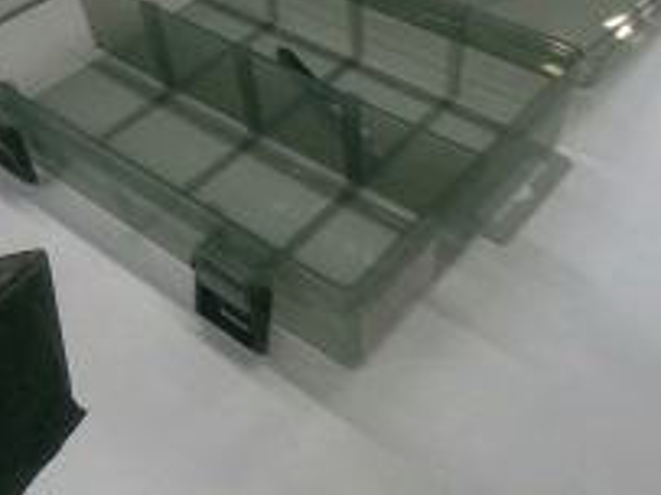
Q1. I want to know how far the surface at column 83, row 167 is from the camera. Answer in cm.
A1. about 23.4cm

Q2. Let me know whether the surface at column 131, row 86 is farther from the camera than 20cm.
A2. yes

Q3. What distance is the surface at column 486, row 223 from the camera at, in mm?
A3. about 200mm

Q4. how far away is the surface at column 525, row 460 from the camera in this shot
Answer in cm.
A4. about 18.5cm

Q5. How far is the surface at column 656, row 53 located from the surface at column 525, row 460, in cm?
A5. about 20.5cm

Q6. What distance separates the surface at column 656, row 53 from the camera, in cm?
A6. about 30.4cm

